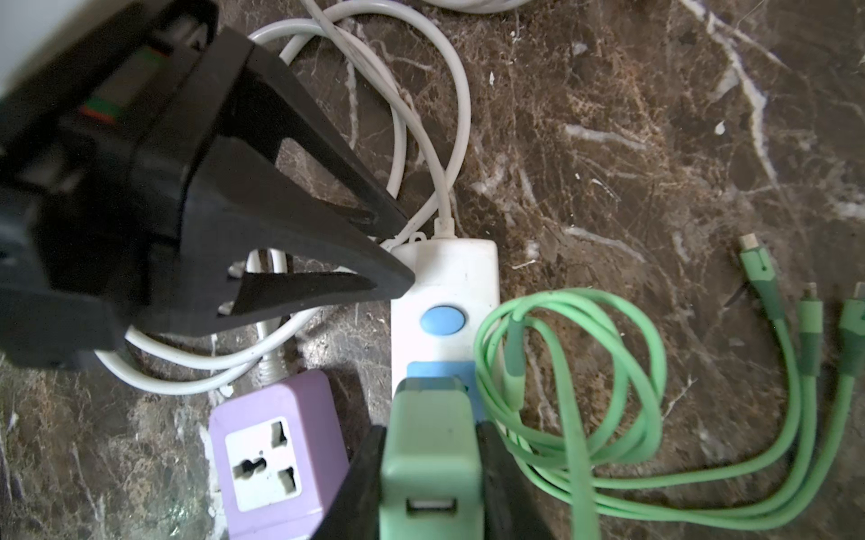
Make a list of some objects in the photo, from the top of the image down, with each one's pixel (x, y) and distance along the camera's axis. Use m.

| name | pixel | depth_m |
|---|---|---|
| white power strip | [435, 325] | 0.136 |
| purple power socket | [304, 400] | 0.148 |

